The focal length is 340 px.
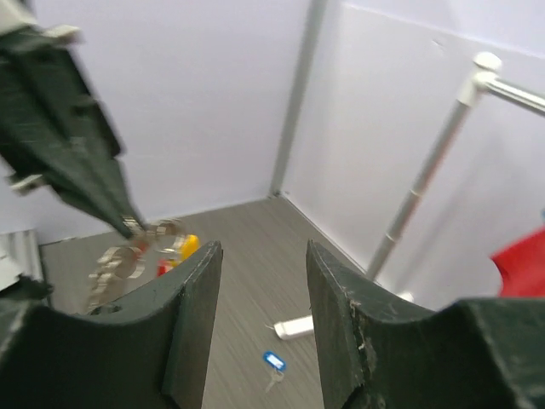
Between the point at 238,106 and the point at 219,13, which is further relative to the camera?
the point at 238,106

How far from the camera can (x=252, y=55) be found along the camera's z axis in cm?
86.8

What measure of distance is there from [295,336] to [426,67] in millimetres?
621

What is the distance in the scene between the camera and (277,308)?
2.463 ft

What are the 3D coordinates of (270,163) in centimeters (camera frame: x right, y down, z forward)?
(0.8, -15.0, 111.8)

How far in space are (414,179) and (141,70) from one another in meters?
0.663

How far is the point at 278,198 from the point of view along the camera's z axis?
112.3 centimetres

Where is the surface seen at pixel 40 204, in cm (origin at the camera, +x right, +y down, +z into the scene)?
(-54.1, -1.0, 78.7)

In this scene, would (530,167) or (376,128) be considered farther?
(376,128)

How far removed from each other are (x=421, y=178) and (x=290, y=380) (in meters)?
0.428

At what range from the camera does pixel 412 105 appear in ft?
2.391

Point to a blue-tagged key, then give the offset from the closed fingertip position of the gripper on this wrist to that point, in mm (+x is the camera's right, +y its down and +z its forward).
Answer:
(272,360), offset (12, 274, 492)

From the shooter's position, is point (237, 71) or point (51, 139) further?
point (237, 71)

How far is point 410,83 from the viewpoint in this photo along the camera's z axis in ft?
2.371

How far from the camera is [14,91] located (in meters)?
0.174

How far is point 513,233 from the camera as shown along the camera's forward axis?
0.613 meters

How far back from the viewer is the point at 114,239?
0.833 m
